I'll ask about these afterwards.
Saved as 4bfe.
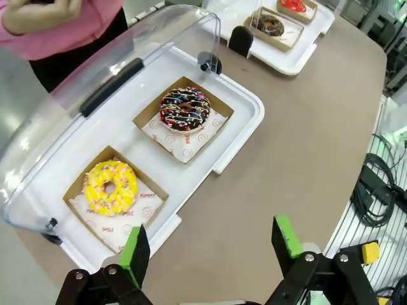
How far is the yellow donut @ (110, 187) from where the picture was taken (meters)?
0.361
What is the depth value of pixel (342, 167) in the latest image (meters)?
0.438
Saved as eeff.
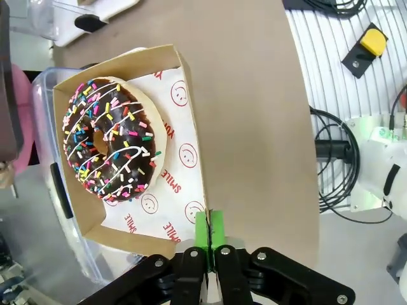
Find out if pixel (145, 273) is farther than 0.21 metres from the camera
nope
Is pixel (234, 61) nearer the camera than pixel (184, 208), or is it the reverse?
pixel (184, 208)
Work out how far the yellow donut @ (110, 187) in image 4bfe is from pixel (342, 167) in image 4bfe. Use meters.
0.465
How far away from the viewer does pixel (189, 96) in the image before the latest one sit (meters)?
0.414
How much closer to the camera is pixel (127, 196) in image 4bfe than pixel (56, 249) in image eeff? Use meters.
1.697
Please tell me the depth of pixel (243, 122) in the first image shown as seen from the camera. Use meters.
0.437
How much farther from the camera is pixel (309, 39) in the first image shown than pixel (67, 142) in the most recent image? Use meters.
0.409
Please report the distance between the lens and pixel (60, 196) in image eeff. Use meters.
0.317
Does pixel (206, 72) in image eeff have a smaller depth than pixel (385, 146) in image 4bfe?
yep
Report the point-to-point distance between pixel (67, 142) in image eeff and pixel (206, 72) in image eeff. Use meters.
0.310
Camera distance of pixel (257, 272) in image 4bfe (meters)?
0.354
